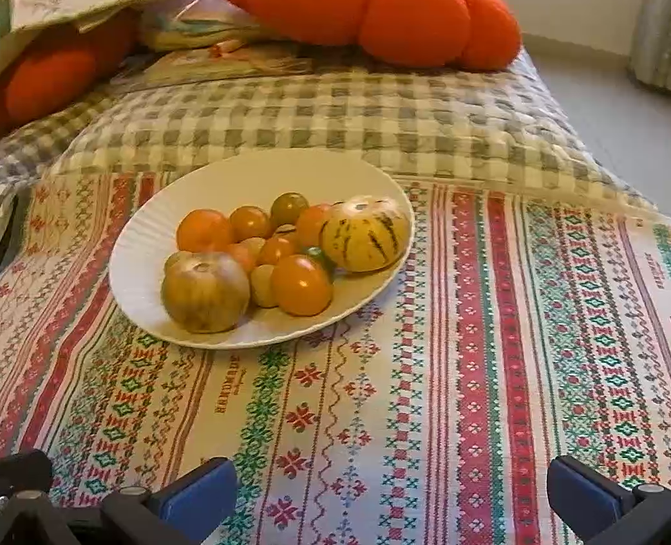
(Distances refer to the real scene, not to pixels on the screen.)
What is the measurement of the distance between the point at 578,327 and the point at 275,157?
274 mm

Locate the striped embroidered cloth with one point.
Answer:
(523, 363)

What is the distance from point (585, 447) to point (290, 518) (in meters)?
0.169

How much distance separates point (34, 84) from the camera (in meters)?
0.489

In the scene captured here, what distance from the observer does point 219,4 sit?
57.0 cm

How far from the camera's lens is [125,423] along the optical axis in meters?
0.266

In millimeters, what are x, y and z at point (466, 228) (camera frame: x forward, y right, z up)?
(369, 102, 37)

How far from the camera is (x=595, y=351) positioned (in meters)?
0.283

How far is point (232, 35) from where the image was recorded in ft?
1.845

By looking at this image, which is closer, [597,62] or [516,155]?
[516,155]

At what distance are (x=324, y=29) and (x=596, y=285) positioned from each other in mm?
349

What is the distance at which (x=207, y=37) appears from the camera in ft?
1.867

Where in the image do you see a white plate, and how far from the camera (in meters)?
(150, 233), 0.345 meters

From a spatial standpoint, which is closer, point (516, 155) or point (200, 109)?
point (516, 155)

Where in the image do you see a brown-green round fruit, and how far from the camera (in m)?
(205,291), 0.250 m

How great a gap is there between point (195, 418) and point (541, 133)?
1.196 ft

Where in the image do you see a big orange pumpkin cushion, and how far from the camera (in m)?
[369, 0], 0.422 m

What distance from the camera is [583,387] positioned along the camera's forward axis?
259mm

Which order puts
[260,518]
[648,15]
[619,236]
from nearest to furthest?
[260,518] < [619,236] < [648,15]

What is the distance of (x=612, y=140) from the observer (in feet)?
4.363

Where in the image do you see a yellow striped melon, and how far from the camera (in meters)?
[369, 233], 0.266 meters

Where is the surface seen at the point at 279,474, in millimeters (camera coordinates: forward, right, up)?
(234, -31, -104)
